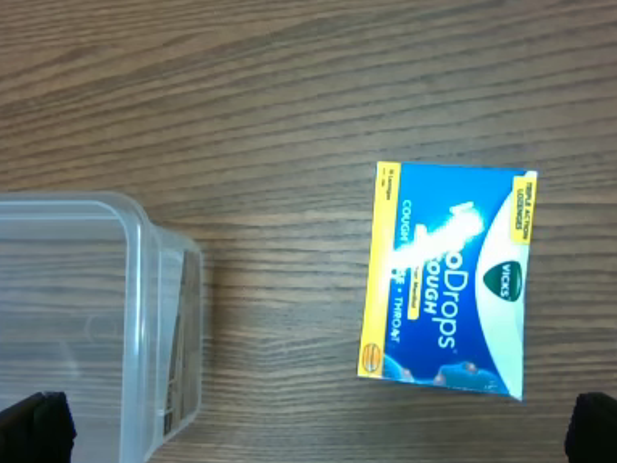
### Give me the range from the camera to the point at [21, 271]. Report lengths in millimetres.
340 millimetres

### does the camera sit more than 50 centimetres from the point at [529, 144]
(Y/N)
N

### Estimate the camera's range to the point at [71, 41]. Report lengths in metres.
0.352 metres

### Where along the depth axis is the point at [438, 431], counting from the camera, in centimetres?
28.5 centimetres

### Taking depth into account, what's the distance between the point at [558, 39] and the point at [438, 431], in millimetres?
230 millimetres

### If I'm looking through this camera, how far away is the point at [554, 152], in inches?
11.4 inches

